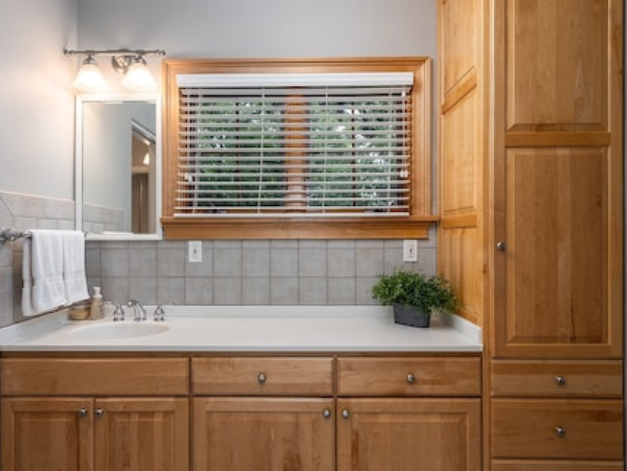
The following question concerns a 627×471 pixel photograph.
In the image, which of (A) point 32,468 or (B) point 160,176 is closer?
(A) point 32,468

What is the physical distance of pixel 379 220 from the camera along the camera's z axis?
8.61ft

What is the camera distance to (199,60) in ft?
8.57

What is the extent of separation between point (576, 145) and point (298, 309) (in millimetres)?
1472

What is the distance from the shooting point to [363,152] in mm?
2650

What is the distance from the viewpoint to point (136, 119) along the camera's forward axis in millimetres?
2655

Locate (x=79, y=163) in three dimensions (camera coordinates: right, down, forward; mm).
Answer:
(-1258, -389, 2624)

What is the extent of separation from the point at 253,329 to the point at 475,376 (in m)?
0.97

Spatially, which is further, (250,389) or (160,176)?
(160,176)

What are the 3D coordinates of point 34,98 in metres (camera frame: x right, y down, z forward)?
(-1.28, -0.63, 2.23)

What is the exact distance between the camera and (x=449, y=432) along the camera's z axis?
205 cm

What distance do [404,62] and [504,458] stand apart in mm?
1911

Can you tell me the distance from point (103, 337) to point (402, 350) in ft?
4.76

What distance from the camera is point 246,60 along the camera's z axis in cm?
261

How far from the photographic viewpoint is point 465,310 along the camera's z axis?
2.28m

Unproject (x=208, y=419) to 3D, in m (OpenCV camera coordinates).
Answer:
(-0.43, 0.75, 2.02)

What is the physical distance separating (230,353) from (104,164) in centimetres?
132

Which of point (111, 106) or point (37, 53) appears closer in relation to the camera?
point (37, 53)

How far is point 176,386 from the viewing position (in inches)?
79.3

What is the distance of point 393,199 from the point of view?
264 centimetres

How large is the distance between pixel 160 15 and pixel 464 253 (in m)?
1.98
